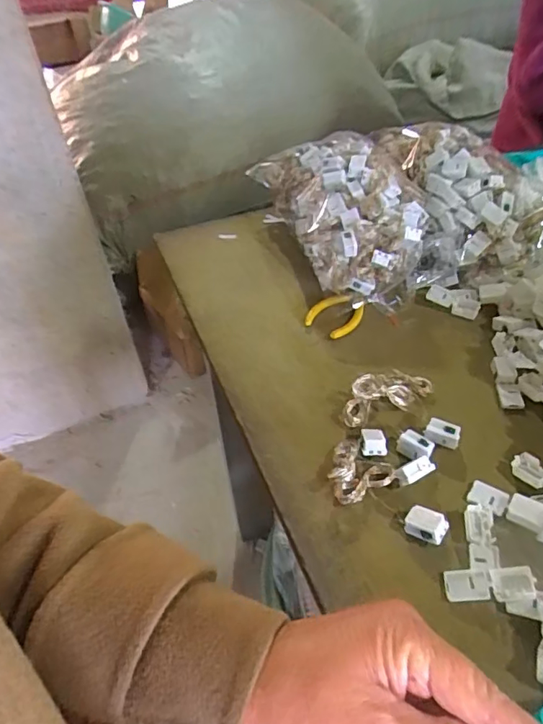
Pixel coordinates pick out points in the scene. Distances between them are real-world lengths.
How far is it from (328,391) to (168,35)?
116.8 cm

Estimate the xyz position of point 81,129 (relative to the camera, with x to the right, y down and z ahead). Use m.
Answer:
(-0.463, -0.564, 1.243)

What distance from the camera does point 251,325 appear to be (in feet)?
1.795

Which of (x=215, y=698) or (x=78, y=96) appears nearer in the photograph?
(x=215, y=698)

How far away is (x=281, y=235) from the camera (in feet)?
2.151

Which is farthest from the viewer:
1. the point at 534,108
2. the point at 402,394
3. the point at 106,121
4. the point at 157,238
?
the point at 106,121

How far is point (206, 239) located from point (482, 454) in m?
0.421

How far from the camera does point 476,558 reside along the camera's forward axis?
1.158ft

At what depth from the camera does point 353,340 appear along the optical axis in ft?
1.691

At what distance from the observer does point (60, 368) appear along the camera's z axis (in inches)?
47.04

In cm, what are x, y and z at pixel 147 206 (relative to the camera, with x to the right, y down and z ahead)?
(-30.7, -38.6, 127.3)

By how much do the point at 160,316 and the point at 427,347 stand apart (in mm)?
1077

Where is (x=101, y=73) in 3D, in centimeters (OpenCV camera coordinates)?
(-40.4, -69.0, 122.0)

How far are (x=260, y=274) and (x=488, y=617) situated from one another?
1.370 ft

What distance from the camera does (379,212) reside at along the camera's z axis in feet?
1.721

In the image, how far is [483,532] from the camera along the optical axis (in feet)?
1.200

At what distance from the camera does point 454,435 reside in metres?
0.412

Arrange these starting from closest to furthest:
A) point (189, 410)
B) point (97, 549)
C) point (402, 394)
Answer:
1. point (97, 549)
2. point (402, 394)
3. point (189, 410)

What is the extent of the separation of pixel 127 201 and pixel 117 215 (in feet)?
0.142

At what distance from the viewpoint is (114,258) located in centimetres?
131.0

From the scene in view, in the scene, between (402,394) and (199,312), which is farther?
(199,312)

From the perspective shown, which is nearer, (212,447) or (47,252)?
(47,252)

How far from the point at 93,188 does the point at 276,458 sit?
1.051 m
